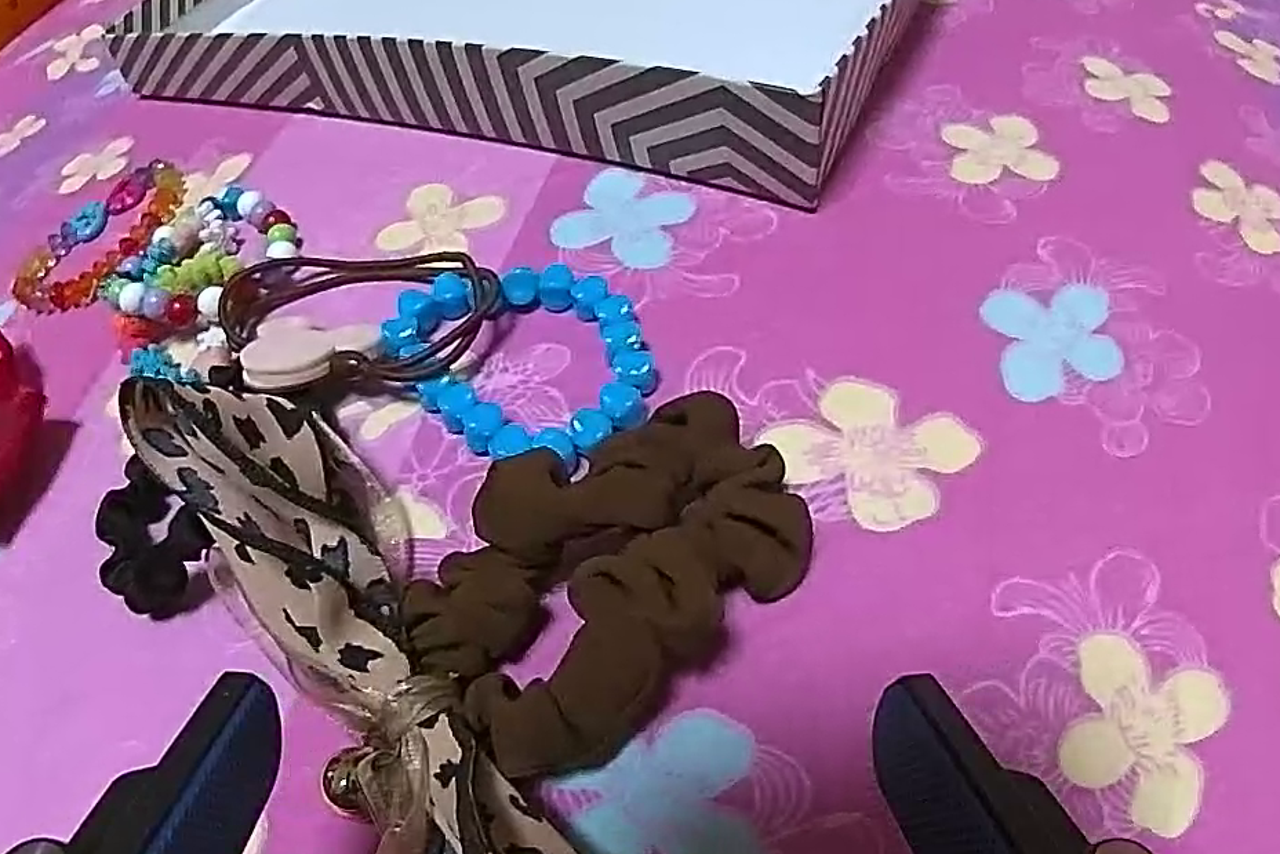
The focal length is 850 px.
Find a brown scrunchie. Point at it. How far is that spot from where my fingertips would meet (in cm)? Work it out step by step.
Where the fingertips would meet: at (570, 693), depth ≈ 12.9 cm
Brown scrunchie: at (675, 515), depth ≈ 15.0 cm
Forward = object depth − fingertip depth = 15.0 − 12.9 = 2.1 cm
Right of the fingertips ≈ 1.9 cm
Down from the fingertips ≈ -2.7 cm
Distance = √(forward² + right² + down²) = √(2.1² + 1.9² + (-2.7)²) = 3.9 cm
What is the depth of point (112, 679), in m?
0.171
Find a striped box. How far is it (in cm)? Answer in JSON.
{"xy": [766, 141], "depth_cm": 20.0}
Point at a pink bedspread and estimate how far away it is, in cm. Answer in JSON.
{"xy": [1203, 359], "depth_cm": 16.4}
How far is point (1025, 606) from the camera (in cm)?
14.3
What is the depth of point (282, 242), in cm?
23.4
